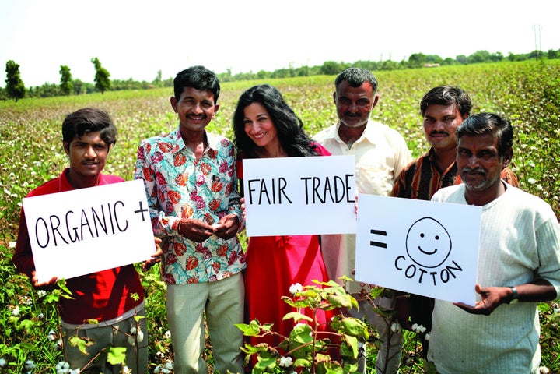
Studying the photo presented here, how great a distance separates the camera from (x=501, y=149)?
1468mm

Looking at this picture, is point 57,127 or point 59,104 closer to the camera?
point 57,127

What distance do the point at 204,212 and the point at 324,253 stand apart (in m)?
0.79

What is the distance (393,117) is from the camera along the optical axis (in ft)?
26.5

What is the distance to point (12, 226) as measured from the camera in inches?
159

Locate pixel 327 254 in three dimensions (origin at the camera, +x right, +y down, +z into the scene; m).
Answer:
(0.27, 0.38, 2.41)

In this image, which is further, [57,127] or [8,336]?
[57,127]

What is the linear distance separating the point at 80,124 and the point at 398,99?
1226 centimetres

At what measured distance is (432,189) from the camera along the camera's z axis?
196 cm

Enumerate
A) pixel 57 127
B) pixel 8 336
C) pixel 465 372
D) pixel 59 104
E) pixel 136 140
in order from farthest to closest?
pixel 59 104, pixel 57 127, pixel 136 140, pixel 8 336, pixel 465 372

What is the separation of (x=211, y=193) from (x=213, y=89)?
19.1 inches

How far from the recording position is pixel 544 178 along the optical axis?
3.43 meters

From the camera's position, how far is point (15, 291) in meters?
2.90

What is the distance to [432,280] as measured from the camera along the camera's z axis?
4.75 ft

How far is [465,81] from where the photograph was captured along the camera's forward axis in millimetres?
17188

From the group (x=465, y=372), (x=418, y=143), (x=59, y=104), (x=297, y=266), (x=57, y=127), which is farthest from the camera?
(x=59, y=104)

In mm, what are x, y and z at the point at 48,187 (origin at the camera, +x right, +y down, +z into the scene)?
(-975, 2, 1792)

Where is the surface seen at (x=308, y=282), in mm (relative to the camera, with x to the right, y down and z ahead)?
(129, 434, 1937)

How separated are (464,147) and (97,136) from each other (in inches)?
57.0

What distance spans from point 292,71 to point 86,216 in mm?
48330

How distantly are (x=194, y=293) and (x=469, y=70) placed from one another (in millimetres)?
25451

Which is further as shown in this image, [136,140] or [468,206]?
[136,140]

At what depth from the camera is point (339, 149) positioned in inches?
96.0
